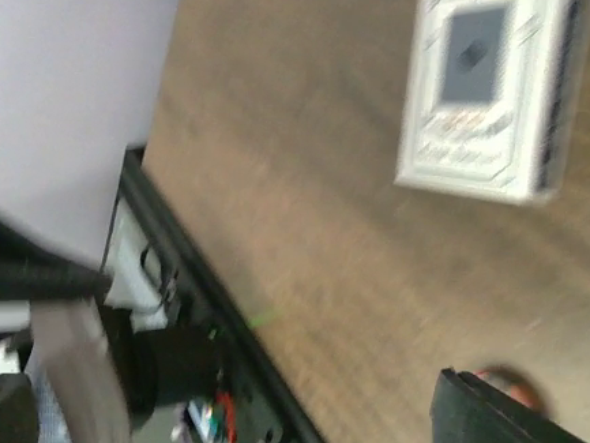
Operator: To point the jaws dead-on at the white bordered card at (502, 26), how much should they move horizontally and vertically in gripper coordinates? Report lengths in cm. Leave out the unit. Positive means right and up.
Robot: (+10.4, +5.0)
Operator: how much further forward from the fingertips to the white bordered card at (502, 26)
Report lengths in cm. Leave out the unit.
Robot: 14.6
